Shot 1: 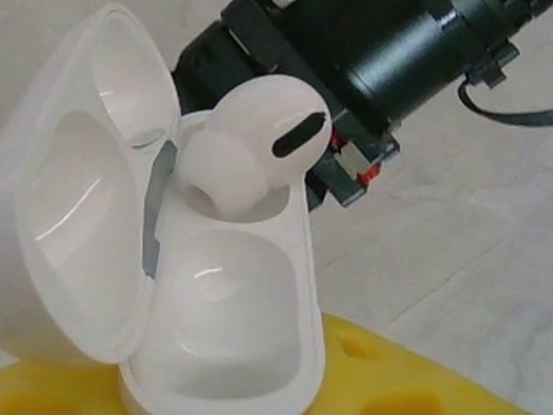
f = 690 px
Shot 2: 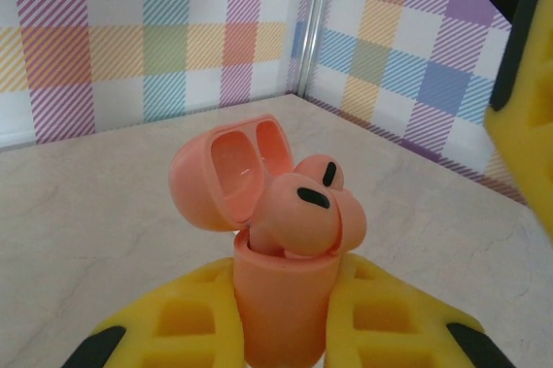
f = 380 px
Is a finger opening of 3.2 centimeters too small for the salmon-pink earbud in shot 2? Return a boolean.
False

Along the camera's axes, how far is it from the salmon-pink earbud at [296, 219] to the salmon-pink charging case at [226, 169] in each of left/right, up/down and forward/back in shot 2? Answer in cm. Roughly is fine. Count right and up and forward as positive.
-1, +1, +2

